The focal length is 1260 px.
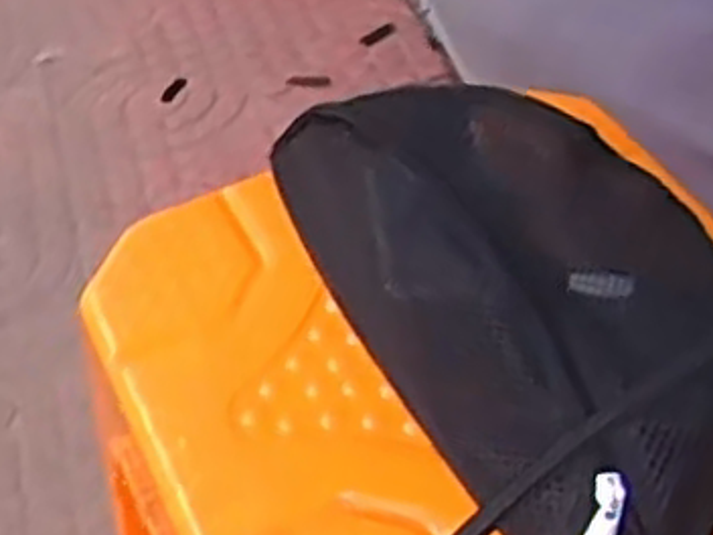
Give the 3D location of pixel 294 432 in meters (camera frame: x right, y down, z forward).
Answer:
(-0.025, 0.068, 0.524)

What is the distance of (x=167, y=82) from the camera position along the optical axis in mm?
1583

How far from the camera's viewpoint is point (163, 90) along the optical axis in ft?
5.16

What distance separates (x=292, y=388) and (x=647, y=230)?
165 mm

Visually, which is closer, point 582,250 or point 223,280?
point 582,250

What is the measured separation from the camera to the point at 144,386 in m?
0.54

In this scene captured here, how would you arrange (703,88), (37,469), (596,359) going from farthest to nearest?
1. (37,469)
2. (703,88)
3. (596,359)

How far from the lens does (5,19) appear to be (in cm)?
177.4

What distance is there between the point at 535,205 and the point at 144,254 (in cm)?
18.7

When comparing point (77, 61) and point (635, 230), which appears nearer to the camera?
point (635, 230)

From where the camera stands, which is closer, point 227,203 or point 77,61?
point 227,203

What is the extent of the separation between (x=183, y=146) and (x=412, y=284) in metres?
1.02

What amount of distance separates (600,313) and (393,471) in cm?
10.3

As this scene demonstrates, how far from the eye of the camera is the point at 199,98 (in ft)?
5.10

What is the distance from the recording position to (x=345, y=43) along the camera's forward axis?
163.7cm

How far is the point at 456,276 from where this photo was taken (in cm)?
49.0

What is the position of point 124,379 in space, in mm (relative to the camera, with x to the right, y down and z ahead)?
(-101, 49, 553)

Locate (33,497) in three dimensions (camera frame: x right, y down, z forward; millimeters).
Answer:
(-282, 201, 1120)

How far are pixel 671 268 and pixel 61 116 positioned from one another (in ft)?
3.78

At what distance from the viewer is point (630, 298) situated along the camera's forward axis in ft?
1.61

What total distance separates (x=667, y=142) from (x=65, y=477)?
24.04 inches

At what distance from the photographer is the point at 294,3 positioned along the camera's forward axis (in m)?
1.75

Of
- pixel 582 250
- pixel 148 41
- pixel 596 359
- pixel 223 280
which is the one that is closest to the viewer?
pixel 596 359
